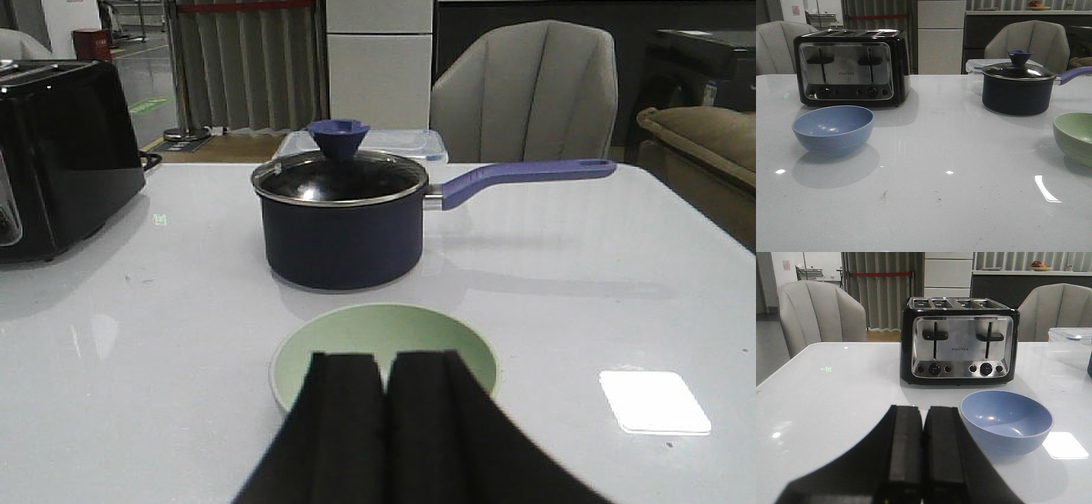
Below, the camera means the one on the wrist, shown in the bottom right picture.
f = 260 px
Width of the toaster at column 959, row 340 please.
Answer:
24.9 cm
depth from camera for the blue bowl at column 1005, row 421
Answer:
44.2 cm
